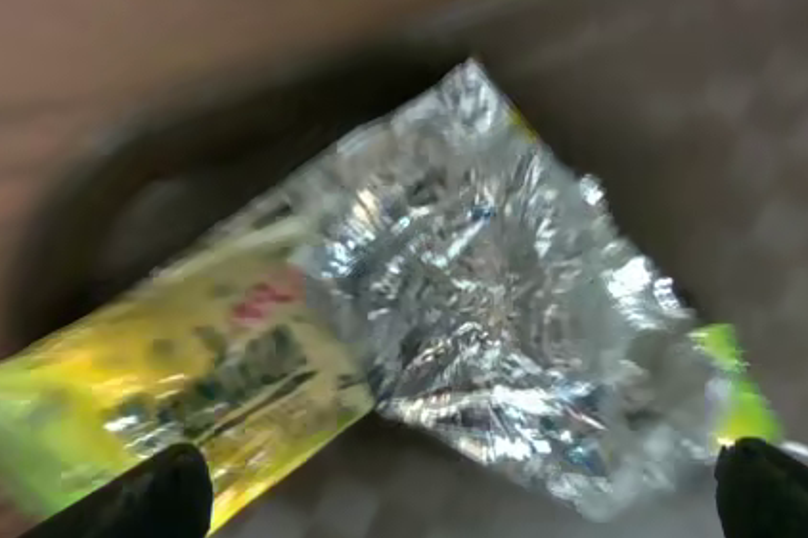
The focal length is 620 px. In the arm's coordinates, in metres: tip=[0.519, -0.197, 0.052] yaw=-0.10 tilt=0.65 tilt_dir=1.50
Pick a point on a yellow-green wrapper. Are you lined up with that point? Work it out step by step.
Yellow-green wrapper: pixel (173, 380)
Going straight down, the gripper lands at: (463, 443)
Error right in the image ≈ -0.059 m
Error up in the image ≈ 0.013 m
Image right, in the arm's axes = (cos(yaw), sin(yaw)) = (cos(-0.10), sin(-0.10)) = (0.995, -0.100)
Image up, in the arm's axes = (-sin(yaw), cos(yaw)) = (0.100, 0.995)
Move = error right × image right + error up × image up = -0.059 × (0.995, -0.100) + 0.013 × (0.100, 0.995) = (-0.057, 0.019) m
New position = tip + move = (0.519, -0.197) + (-0.057, 0.019) = (0.462, -0.178) m
Length of the move = √((-0.057)² + 0.019²) = 0.060 m
Lined up (within 0.02 m)? 0.060 ≥ 0.02, so no
